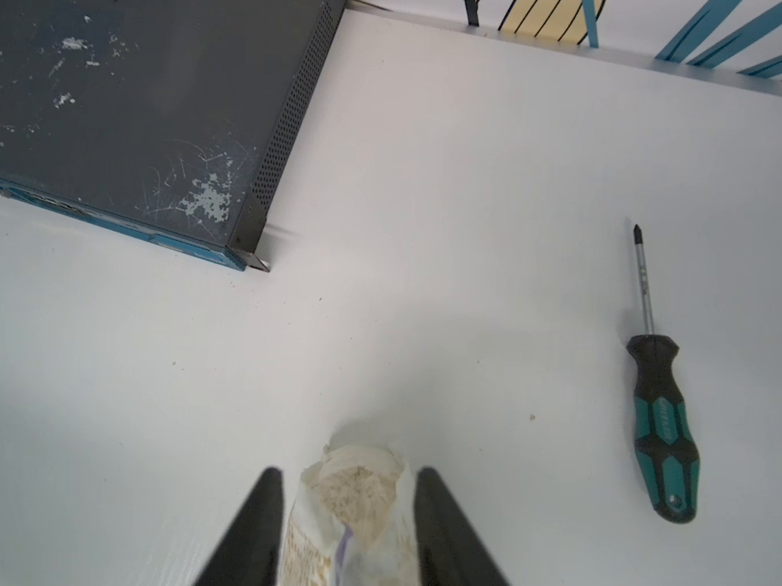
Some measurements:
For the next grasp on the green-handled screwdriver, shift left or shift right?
Right.

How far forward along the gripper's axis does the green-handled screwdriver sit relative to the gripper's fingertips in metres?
0.103 m.

